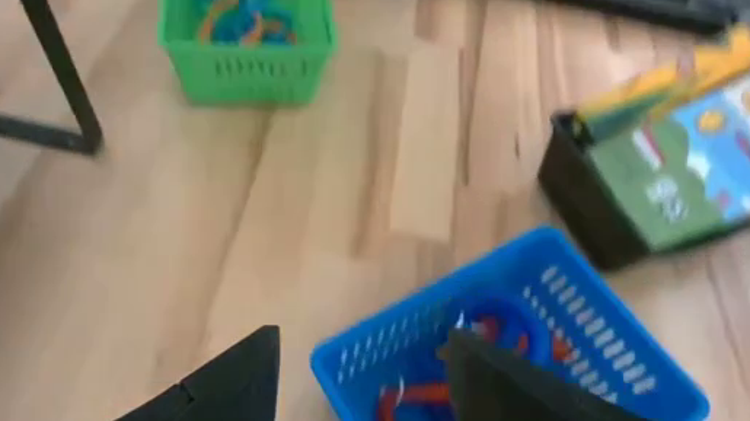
how far left or right do the fingers have to go to be in line with the yellow-green crayon box @ (x=682, y=120)
Right: 19.5cm.
what's the forward distance to the yellow-green crayon box @ (x=682, y=120) from the fingertips along the approach axis
18.9cm.
From the hand camera, give the yellow-green crayon box @ (x=682, y=120)'s vertical offset from the gripper centerline.
Up: 3.8cm.
